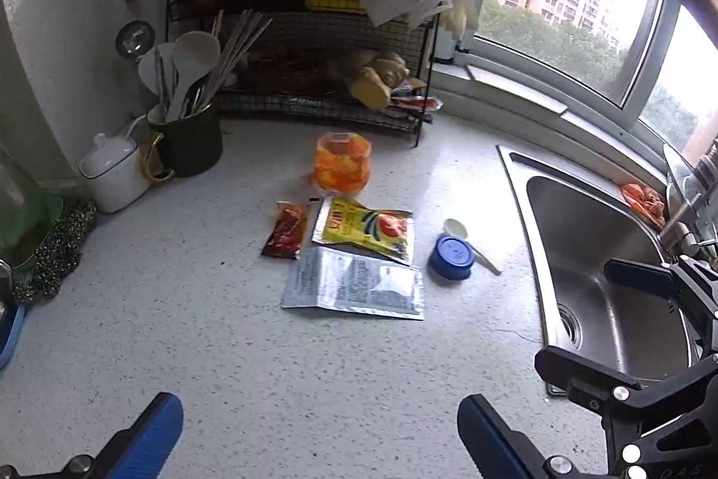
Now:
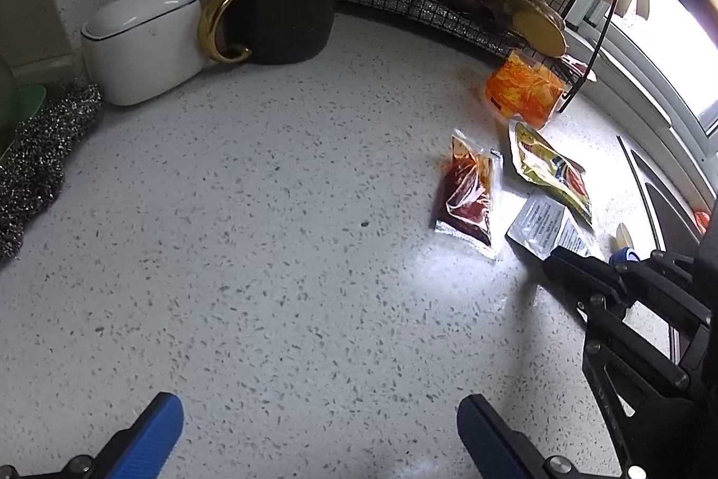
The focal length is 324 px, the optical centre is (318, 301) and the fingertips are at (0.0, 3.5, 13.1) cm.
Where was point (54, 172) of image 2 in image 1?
[76, 251]
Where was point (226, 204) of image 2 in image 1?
[159, 262]
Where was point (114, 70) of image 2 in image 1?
[101, 193]
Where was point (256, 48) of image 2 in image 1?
[177, 169]
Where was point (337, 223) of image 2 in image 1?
[209, 265]
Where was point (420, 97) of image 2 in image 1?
[275, 178]
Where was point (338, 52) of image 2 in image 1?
[230, 157]
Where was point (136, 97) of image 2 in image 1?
[115, 207]
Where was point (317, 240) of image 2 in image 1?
[198, 275]
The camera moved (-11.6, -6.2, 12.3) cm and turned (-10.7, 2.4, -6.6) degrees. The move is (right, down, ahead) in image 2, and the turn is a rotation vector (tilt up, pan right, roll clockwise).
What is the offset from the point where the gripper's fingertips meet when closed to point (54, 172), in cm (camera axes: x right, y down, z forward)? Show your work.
Same point in image 1: (76, 251)
Lens distortion: too large to triangulate
Estimated depth ≈ 12.3 cm
Right of the camera ≈ -14.5 cm
Down from the camera ≈ -7.1 cm
Offset = (right, down, depth) - fingertips = (-14.5, -7.1, 12.3) - (0.0, 3.5, 13.1) = (-14.5, -10.6, -0.8) cm
Between the fingers? no
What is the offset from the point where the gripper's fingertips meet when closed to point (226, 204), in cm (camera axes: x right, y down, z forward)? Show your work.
Same point in image 1: (159, 262)
Lens distortion: too large to triangulate
Estimated depth ≈ 14.7 cm
Right of the camera ≈ -4.4 cm
Down from the camera ≈ -4.7 cm
Offset = (right, down, depth) - fingertips = (-4.4, -4.7, 14.7) - (0.0, 3.5, 13.1) = (-4.4, -8.2, 1.6) cm
Between the fingers? no
